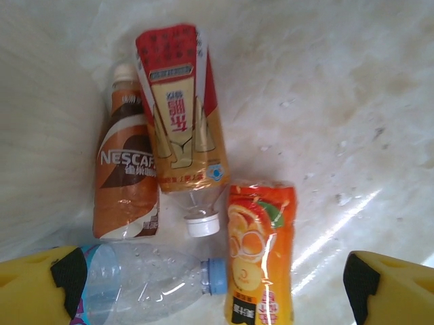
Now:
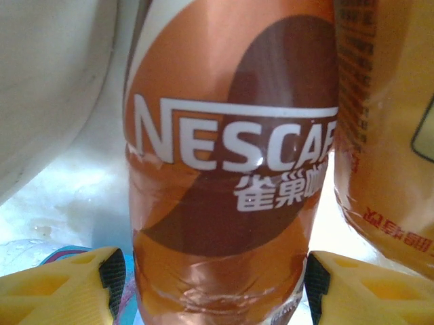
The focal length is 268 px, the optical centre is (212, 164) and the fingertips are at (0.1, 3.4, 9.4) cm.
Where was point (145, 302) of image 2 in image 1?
[97, 219]
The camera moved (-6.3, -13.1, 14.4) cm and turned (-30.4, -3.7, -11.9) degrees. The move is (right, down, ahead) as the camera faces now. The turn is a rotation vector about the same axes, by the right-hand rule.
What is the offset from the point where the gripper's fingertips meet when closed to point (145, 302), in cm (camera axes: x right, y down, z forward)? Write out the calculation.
Same point in image 1: (97, 219)
Lens distortion: small
Corrected for the turn = (97, 219) rotated by (30.4, 3.7, 11.9) degrees = (118, 49)
Parallax in y = 49 − 302 = -253 px
Pixels from centre = 49 − 164 = -115 px
Depth = (focal length × move down − pixels from centre × move ahead) ÷ parallax = (268 × (-13.1) − (-115) × 14.4) ÷ (-253) = (-3510.8 − (-1656)) ÷ (-253) = -1854.8 ÷ (-253) = 7.3 cm
Right of the camera = (x − centre x) × depth ÷ focal length = (145 − 212) × 7.3 ÷ 268 = -1.8 cm
Down from the camera = (y − centre y) × depth ÷ focal length = (302 − 164) × 7.3 ÷ 268 = 3.8 cm
From the fingertips = (right, down, depth) − fingertips = (-1.8, 3.8, 7.3) − (0.1, 3.4, 9.4) = (-1.9, 0.4, -2.1) cm
Between the fingers? yes
